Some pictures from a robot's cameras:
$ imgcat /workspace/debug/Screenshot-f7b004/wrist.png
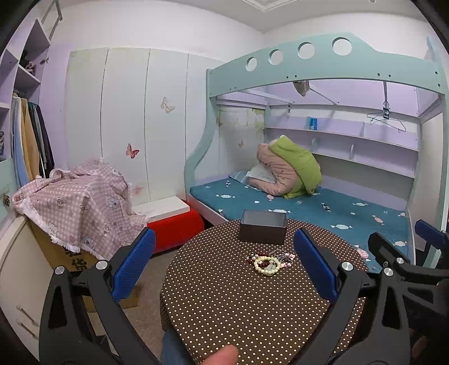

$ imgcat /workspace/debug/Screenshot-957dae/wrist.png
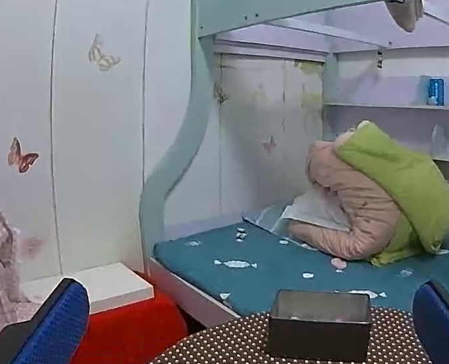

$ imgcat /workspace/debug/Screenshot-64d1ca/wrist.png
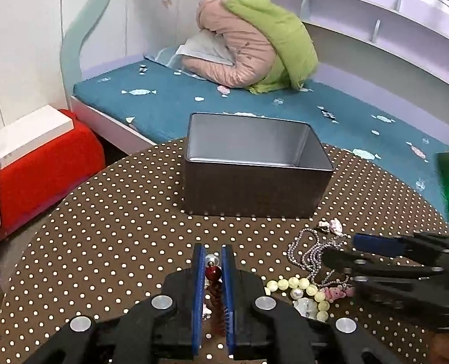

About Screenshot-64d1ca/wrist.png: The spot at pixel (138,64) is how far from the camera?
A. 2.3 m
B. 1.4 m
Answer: B
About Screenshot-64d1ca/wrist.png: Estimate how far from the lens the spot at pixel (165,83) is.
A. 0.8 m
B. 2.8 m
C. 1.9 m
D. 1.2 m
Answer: D
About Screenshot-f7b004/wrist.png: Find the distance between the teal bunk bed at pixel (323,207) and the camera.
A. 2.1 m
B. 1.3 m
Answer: B
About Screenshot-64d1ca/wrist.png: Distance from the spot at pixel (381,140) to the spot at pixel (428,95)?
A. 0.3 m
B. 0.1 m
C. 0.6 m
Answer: C
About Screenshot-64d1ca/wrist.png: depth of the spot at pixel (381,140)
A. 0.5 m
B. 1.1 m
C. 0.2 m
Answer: B
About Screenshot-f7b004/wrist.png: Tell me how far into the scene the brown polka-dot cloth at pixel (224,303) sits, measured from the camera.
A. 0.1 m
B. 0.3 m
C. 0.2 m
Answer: B
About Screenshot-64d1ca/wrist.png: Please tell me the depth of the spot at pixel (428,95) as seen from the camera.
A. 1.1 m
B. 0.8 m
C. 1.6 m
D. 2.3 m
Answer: A
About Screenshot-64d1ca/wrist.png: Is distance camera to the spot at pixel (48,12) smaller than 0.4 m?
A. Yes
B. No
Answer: B
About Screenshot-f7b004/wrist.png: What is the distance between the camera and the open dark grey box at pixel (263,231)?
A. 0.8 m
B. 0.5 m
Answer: B
